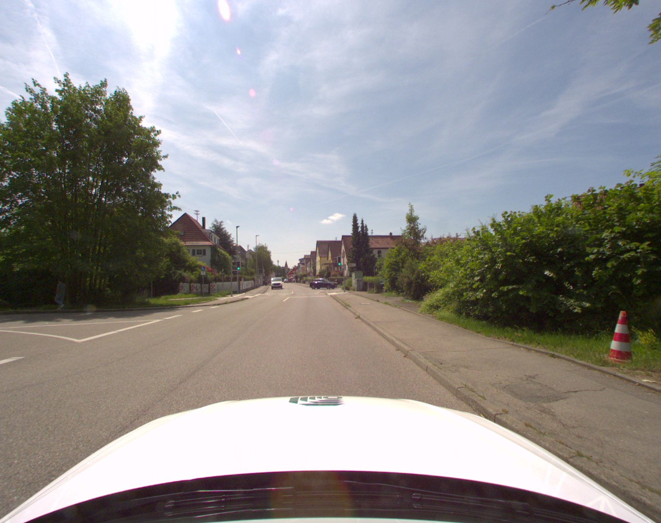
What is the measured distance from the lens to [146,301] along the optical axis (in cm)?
2243

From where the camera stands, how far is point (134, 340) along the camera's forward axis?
25.9 ft

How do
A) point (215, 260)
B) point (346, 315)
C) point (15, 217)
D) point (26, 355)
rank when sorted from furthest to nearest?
point (215, 260) > point (15, 217) > point (346, 315) > point (26, 355)

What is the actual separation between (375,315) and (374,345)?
4.67 metres

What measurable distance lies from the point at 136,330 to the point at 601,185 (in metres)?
13.0

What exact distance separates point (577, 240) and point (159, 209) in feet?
75.9

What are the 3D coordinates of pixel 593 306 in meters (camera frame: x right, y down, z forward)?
(5.39, 0.92, 7.05)

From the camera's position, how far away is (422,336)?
7.36 m

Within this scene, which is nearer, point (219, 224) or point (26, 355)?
point (26, 355)

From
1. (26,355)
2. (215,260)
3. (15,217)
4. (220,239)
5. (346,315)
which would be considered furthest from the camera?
(220,239)

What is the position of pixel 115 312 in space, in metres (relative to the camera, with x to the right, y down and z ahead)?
(-11.17, 2.62, 16.21)

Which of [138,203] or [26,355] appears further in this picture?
[138,203]

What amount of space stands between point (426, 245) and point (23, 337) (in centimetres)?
2046

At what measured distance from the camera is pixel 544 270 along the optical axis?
25.5 feet

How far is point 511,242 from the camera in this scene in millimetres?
8048

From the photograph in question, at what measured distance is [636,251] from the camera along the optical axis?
7.18 meters

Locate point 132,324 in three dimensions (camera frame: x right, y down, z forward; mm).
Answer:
(-7034, 2228, 11112)

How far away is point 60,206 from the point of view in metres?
17.6

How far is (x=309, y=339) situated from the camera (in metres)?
7.83

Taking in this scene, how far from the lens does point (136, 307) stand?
20.5m

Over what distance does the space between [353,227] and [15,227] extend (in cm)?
4724

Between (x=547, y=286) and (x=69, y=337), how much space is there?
40.6ft

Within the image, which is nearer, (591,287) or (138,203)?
(591,287)
